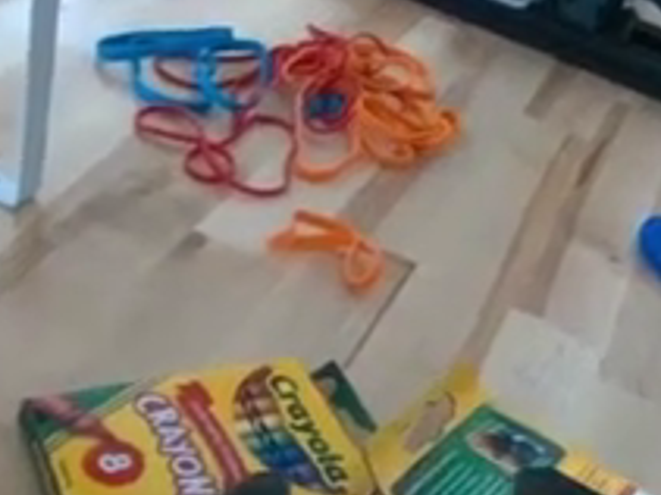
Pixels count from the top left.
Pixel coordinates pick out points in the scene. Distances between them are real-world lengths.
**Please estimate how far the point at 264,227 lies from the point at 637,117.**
roughly 29.1 centimetres

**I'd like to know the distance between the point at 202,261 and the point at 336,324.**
roughly 6.0 centimetres

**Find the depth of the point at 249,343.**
roughly 37.7 centimetres

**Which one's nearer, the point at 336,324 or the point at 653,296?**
the point at 336,324

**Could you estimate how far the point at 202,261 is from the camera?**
roughly 40.9 centimetres

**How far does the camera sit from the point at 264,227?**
roughly 43.9 centimetres

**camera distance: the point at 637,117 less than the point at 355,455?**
no

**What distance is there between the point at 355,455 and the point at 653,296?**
roughly 20.4 centimetres

